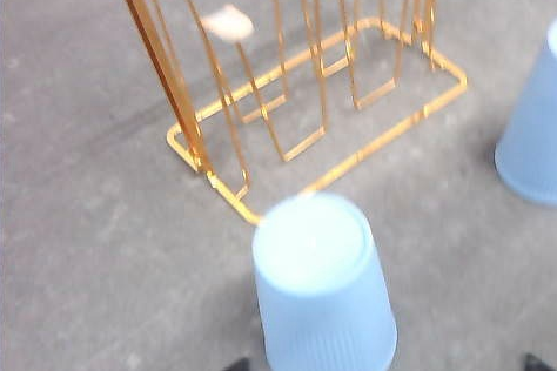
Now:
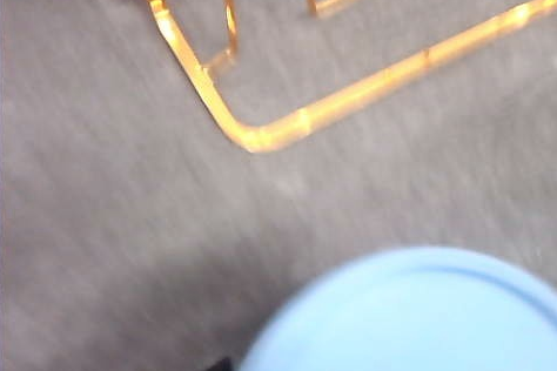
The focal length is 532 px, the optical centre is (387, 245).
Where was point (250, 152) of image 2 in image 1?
[262, 226]
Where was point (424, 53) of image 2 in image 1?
[343, 163]
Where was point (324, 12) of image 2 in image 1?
[288, 159]
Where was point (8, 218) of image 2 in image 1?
[155, 277]
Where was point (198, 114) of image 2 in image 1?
[235, 216]
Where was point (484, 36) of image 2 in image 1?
[371, 150]
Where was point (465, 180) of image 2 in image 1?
[372, 216]
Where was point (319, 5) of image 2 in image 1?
[285, 156]
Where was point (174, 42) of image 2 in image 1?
[220, 188]
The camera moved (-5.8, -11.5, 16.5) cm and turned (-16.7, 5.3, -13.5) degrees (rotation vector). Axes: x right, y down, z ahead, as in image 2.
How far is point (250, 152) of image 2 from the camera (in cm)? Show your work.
In image 1: (262, 226)
Lens distortion: small
Corrected for the turn = (262, 226) rotated by (16.7, -5.3, 13.5) degrees = (227, 25)
Shift in y = 25 − 152 = -127 px
Pixels from centre = 25 − 245 = -220 px
Depth = (focal length × move down − pixels from centre × move ahead) ÷ shift = (532 × (-11.5) − (-220) × 16.5) ÷ (-127) = (-6118 − (-3630)) ÷ (-127) = -2488 ÷ (-127) = 19.6 cm
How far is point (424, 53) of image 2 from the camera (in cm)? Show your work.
In image 1: (343, 163)
Lens distortion: small
Corrected for the turn = (343, 163) rotated by (16.7, -5.3, 13.5) degrees = (329, -24)
Shift in x = 329 − 424 = -95 px
Pixels from centre = 329 − 387 = -58 px
Depth = (focal length × move right − pixels from centre × move ahead) ÷ shift = (532 × (-5.8) − (-58) × 16.5) ÷ (-95) = (-3085.6 − (-957)) ÷ (-95) = -2128.6 ÷ (-95) = 22.4 cm
